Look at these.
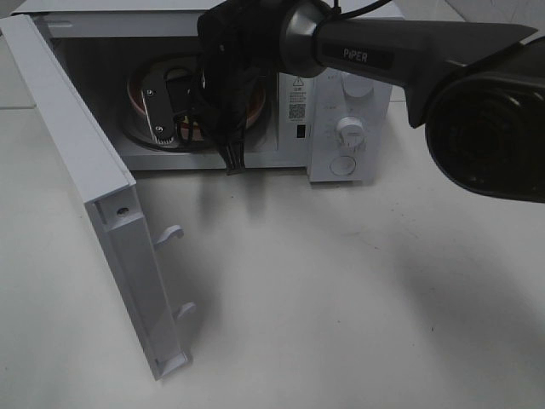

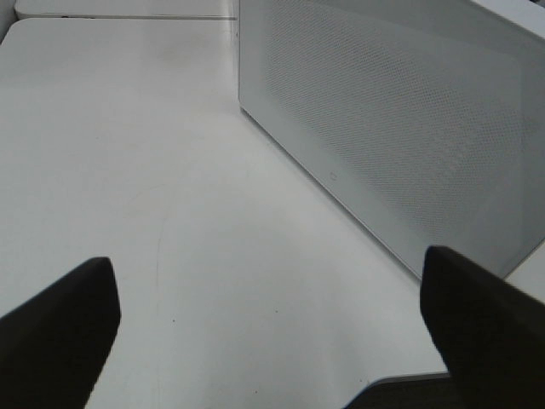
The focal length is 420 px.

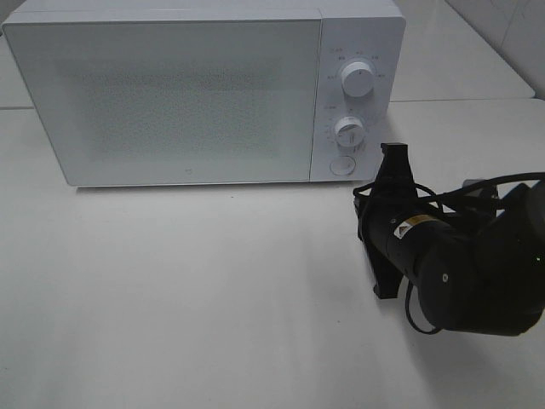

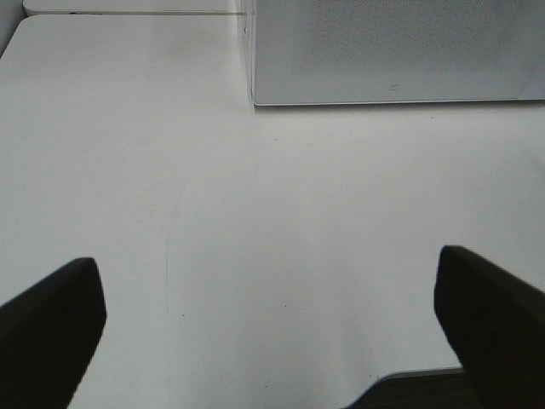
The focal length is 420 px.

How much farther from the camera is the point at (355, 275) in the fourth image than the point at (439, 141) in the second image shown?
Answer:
90 mm
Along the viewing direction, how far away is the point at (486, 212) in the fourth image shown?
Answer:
457 mm
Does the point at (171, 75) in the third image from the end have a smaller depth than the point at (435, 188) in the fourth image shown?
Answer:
No
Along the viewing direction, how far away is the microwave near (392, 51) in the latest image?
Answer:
495 mm
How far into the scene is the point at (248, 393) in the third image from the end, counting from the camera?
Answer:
339 mm
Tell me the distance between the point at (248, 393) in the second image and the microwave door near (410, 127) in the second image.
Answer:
247 mm
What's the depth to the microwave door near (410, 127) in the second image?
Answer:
330 mm
